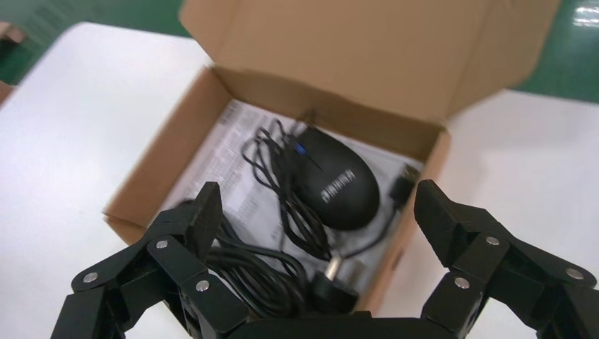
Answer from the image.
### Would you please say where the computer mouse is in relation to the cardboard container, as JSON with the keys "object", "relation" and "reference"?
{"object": "computer mouse", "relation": "in", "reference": "cardboard container"}

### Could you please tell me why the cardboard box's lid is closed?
It isn't closed; the lid is open.

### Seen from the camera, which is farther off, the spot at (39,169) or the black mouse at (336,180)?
spot at (39,169)

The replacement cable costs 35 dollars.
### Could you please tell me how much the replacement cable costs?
35 dollars

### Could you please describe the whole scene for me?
A brown cardboard box sits on a white surface, with a dark mouse and coiled black cables inside it. Black gripper fingers reach in from the lower part of the view, and some green floor shows in the background.

